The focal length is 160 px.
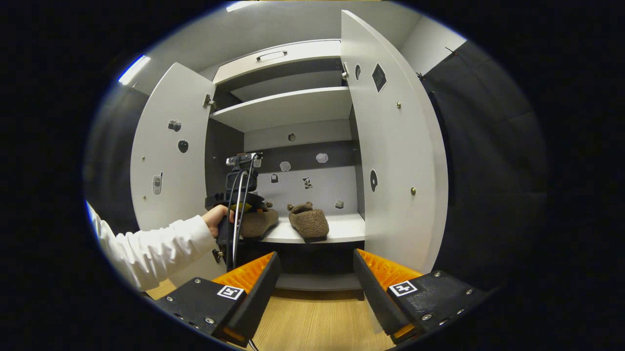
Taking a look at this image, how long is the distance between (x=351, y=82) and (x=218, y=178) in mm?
545

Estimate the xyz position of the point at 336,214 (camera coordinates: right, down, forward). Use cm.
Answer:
(9.3, 16.3, 61.8)

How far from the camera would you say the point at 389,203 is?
0.610 ft

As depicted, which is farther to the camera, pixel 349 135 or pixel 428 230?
pixel 349 135

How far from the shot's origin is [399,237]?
147mm

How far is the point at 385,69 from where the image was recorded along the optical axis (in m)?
0.120

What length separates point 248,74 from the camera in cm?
39.5

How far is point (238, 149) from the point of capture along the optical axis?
63.0cm

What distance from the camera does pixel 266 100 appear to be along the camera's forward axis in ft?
1.317

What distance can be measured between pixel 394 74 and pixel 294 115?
0.505 meters

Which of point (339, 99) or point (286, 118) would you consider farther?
point (286, 118)

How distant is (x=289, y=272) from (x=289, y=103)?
65.1 centimetres

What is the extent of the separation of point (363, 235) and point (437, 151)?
0.315 m

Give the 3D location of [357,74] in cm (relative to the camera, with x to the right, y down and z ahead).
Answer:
(8.9, -23.9, 23.5)

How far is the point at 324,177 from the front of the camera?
660 mm

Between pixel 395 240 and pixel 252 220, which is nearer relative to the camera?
pixel 395 240

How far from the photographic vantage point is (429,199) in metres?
0.094
